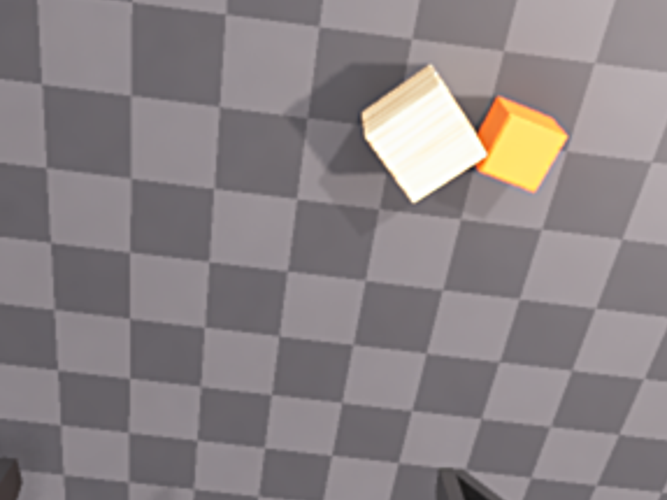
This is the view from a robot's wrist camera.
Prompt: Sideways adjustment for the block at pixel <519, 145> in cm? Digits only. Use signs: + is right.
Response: 6.9

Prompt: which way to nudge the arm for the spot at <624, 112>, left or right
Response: right

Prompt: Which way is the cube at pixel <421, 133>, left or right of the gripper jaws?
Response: right

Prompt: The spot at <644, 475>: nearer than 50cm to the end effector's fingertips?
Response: Yep.

